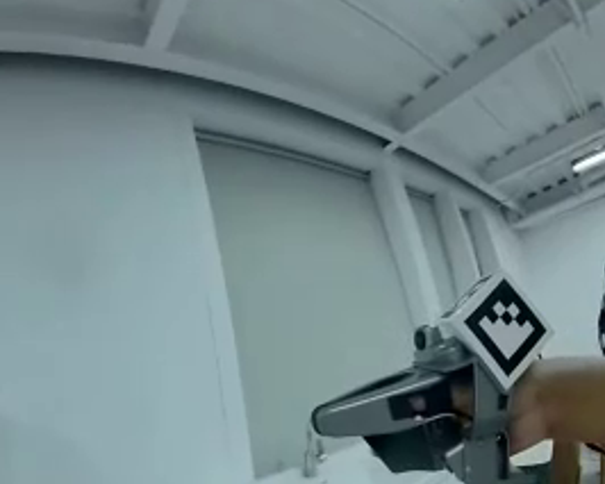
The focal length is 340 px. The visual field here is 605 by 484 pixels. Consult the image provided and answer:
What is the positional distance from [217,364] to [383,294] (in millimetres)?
1475

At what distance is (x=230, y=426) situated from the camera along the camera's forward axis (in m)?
1.171

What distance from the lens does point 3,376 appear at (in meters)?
0.712

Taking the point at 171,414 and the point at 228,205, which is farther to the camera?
the point at 228,205

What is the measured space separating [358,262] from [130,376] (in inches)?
66.77

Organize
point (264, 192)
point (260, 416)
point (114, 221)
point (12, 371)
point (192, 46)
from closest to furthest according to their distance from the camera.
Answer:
point (12, 371)
point (114, 221)
point (260, 416)
point (192, 46)
point (264, 192)

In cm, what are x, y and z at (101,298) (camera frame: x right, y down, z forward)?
(-68.8, 17.8, 104.3)

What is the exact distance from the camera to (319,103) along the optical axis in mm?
2261

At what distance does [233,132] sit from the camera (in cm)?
207.6

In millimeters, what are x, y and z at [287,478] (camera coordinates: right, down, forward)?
(4, 945, 1220)

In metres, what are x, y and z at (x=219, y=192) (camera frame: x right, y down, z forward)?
(-0.423, -0.275, 1.834)

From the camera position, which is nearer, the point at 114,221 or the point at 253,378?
the point at 114,221

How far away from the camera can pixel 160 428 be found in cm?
98.5

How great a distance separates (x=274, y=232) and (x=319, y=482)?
127.7 centimetres

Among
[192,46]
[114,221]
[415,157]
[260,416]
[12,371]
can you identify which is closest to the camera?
[12,371]

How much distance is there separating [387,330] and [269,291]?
0.974 m

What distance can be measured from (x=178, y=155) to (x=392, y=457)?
1.572m

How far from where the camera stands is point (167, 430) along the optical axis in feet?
3.278

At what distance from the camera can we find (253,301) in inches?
65.23

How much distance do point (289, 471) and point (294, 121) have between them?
2.020 meters

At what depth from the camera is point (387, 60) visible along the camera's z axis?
236.5 cm

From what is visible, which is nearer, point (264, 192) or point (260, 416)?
point (260, 416)

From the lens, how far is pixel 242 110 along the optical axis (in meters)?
2.040
